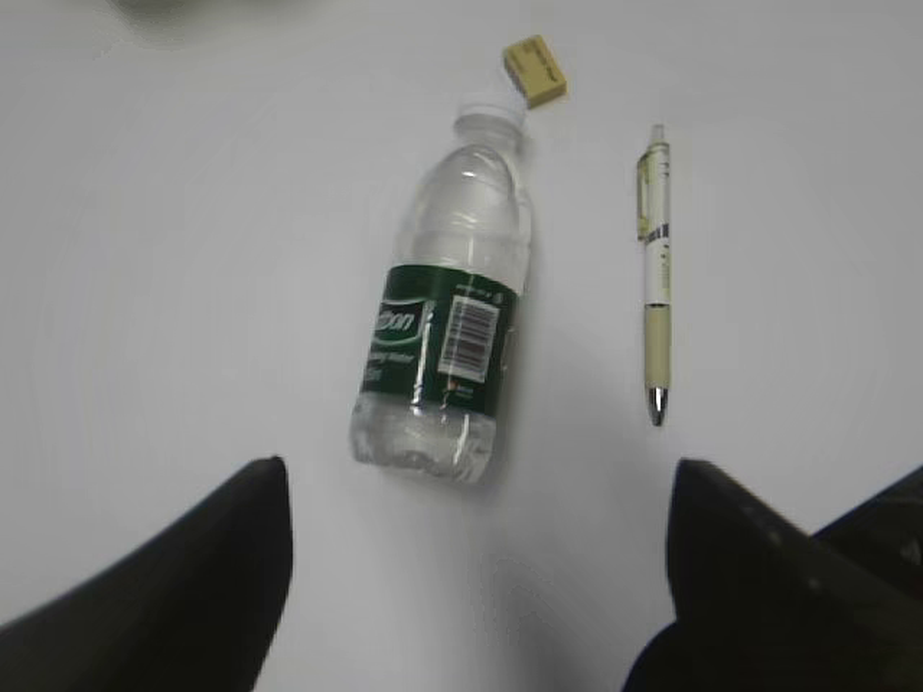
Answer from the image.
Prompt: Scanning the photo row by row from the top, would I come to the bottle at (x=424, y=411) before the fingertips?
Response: Yes.

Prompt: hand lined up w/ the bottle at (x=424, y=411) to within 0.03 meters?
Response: No.

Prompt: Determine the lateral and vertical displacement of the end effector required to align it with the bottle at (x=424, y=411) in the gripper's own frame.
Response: Move 1.8 centimeters left and 5.3 centimeters down.

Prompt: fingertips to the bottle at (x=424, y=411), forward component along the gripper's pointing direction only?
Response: Close to 13.9 centimeters.

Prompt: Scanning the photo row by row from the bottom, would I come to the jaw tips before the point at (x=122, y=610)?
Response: No.

